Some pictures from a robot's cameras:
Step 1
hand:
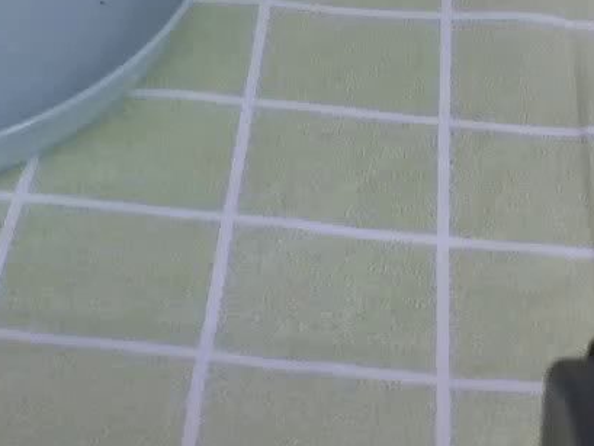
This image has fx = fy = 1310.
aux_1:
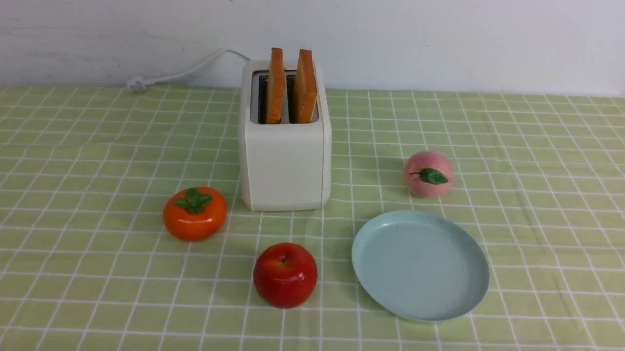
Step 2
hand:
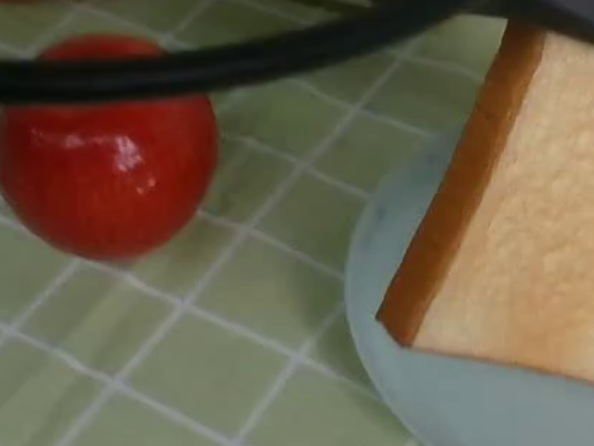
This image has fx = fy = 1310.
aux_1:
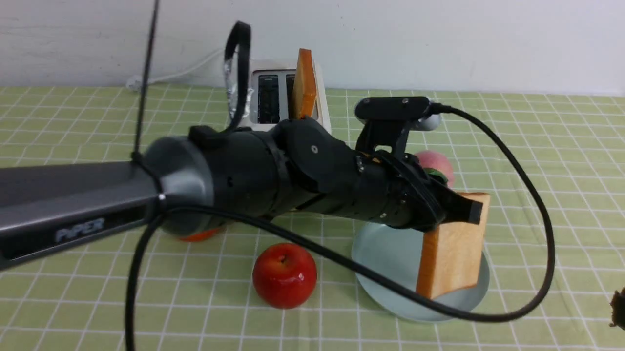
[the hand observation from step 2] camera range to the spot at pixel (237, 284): 472mm.
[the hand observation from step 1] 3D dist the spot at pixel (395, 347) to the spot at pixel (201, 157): 69mm.
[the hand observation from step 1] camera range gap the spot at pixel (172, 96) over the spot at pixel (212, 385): 59mm.
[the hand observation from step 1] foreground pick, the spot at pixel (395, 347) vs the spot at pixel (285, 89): The spot at pixel (395, 347).
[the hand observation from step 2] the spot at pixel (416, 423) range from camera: 415mm.
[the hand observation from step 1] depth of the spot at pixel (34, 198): 297mm.
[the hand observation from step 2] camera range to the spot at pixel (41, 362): 454mm.
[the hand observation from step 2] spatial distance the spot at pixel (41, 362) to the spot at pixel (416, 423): 131mm.
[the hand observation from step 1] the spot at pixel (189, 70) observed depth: 330mm.
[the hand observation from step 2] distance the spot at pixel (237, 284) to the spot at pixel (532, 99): 180mm.
